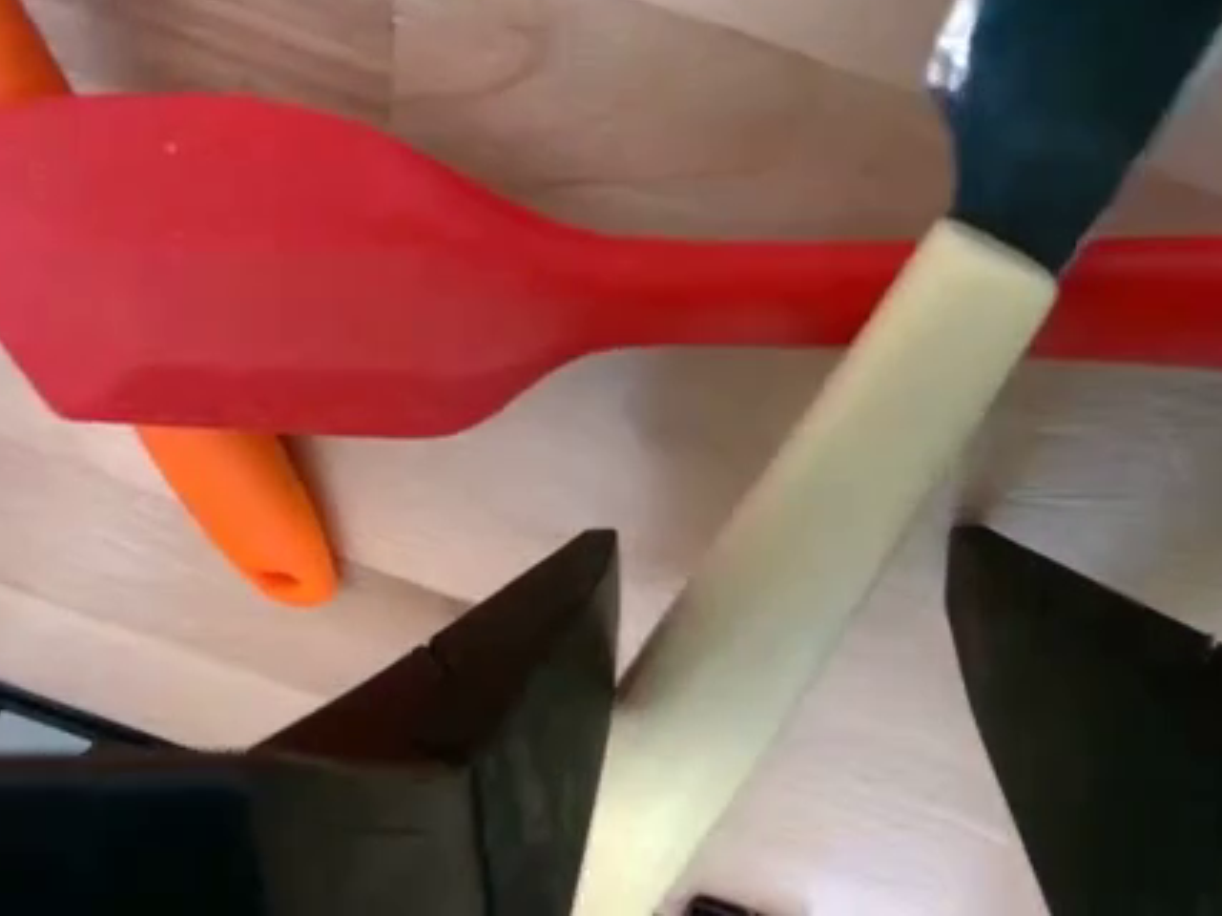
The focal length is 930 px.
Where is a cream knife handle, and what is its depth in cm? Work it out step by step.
Location: (739, 645)
Edge pixels: (723, 533), (847, 615)
Span in the image = √((847 - 723)² + (615 - 533)²) = 149 px
Real span ≈ 1.3 cm
Depth = focal length · real span / span in the image = 930 · 1.3 / 149 = 8.1 cm
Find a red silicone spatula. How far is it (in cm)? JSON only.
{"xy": [224, 267], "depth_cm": 8.9}
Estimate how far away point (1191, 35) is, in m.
0.069
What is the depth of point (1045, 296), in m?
0.073
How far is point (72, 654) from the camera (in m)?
0.189
